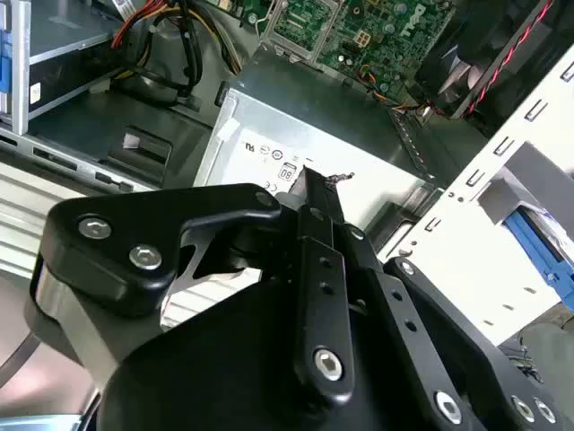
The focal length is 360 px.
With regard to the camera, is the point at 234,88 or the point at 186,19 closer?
the point at 234,88

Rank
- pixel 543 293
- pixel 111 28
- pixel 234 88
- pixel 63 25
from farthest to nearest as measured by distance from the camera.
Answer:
pixel 543 293, pixel 111 28, pixel 63 25, pixel 234 88

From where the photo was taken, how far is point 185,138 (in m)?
0.330

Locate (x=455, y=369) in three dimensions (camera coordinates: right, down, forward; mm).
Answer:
(42, 39, 88)

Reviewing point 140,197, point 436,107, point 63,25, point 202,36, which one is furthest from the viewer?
point 202,36

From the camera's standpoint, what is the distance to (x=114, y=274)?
66 millimetres

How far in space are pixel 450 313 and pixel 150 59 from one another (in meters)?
0.338

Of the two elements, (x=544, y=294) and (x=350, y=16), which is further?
(x=544, y=294)

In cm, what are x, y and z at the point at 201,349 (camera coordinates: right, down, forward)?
(-1.5, 2.5, 6.5)

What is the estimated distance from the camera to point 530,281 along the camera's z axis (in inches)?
18.66

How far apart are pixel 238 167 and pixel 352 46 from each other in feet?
0.531

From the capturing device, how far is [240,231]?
106mm

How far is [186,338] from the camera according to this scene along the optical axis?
66 millimetres

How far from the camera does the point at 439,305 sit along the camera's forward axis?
101mm

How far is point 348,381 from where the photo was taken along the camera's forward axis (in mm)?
61

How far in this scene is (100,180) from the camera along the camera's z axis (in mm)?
225

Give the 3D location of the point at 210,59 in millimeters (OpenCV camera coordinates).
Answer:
(-70, -142, 327)

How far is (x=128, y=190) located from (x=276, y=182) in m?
0.095

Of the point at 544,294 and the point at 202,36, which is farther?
the point at 544,294

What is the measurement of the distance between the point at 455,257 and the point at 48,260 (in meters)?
0.473

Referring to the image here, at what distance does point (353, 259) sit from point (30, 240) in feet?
0.860

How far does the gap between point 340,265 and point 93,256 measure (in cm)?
5.9

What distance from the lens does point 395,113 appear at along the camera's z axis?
12.90 inches
